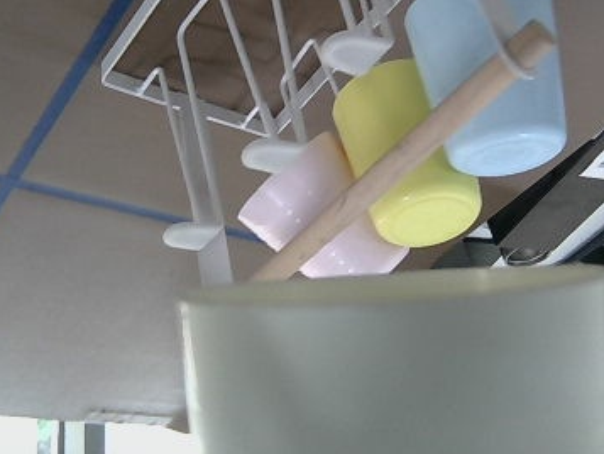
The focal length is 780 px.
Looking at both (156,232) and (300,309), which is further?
(156,232)

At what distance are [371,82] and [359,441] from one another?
1.113 ft

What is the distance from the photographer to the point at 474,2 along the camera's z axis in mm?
357

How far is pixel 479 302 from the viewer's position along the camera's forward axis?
9.3cm

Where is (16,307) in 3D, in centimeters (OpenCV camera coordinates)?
(-25.1, 7.0, 70.9)

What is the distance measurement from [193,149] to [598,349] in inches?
16.16

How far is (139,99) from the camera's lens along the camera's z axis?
0.520 meters

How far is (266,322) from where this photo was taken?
0.097 m

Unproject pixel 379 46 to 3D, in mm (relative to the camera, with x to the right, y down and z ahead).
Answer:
(30, -69, 295)

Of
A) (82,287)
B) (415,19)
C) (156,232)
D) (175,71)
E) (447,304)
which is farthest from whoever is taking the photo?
(82,287)

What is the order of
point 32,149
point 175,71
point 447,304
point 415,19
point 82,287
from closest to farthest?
1. point 447,304
2. point 415,19
3. point 175,71
4. point 32,149
5. point 82,287

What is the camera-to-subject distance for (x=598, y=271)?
0.105 m

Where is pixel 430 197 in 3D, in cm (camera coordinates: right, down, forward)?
(6.4, -1.5, 38.8)

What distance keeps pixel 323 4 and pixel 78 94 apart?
169 millimetres

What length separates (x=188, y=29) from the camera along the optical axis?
1.562ft

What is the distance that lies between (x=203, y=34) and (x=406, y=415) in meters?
0.420

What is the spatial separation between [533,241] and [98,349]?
0.469 meters

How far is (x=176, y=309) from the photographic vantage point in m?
0.763

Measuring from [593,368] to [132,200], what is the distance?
53.7cm

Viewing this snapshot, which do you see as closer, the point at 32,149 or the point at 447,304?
the point at 447,304

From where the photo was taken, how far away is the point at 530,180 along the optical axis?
68.0cm

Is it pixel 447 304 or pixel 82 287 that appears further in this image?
pixel 82 287

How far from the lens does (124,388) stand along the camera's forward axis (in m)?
0.889
